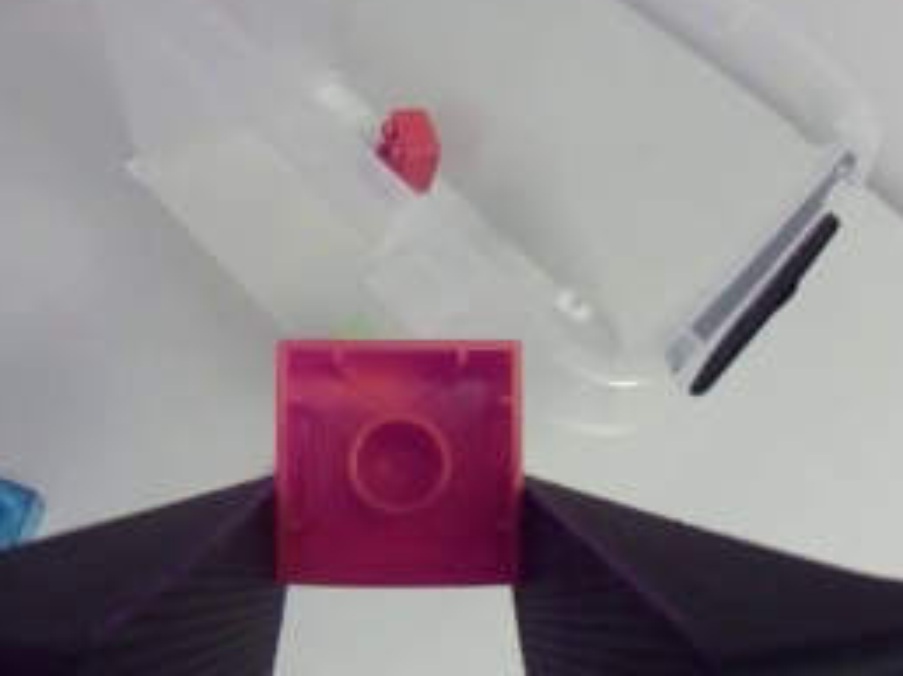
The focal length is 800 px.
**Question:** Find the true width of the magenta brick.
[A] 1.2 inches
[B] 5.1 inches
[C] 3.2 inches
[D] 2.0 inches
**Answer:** [A] 1.2 inches

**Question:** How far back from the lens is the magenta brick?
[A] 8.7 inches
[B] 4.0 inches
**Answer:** [B] 4.0 inches

